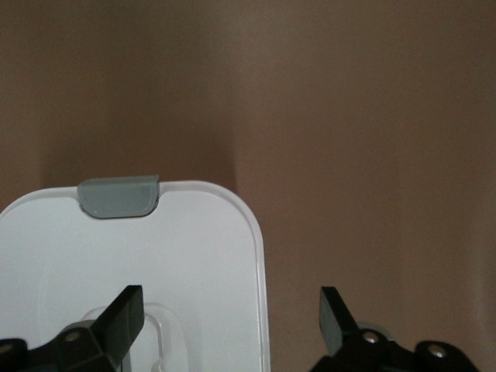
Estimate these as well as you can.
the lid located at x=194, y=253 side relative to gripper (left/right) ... left
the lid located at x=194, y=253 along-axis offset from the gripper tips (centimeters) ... 8.9
